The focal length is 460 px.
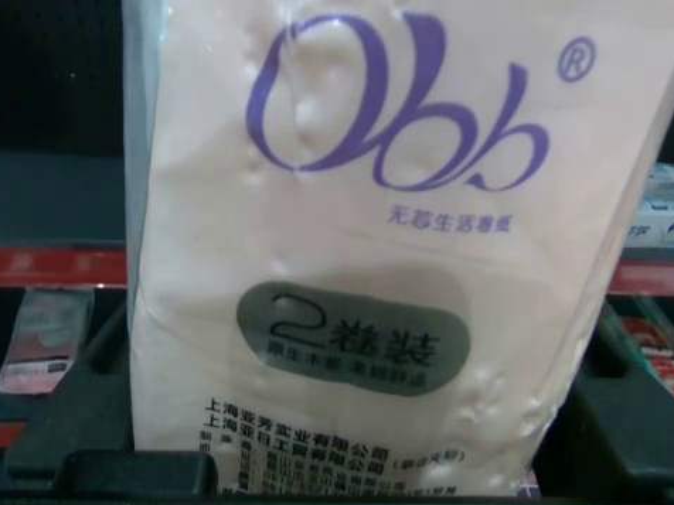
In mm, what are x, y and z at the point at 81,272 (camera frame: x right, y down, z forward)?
(-226, 18, 391)

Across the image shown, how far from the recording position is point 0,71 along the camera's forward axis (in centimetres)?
45.6

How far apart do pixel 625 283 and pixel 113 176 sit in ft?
1.776

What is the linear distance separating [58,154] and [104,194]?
90mm

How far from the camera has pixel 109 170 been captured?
0.468 m

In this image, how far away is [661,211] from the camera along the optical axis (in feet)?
1.567

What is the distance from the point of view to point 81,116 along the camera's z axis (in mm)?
488

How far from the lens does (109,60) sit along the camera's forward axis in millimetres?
470

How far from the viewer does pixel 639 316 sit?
3.211 ft

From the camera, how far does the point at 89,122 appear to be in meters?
0.492

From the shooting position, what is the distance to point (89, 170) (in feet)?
1.522

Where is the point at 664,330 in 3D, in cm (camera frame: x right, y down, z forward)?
(64.9, 15.5, 96.9)

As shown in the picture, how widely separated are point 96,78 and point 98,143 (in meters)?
0.070

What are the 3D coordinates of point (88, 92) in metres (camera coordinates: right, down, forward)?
(-0.269, -0.173, 0.479)

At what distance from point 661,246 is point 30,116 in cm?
68.7

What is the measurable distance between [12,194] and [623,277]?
0.618m

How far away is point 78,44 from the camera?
45.6 cm

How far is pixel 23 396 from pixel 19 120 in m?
0.459
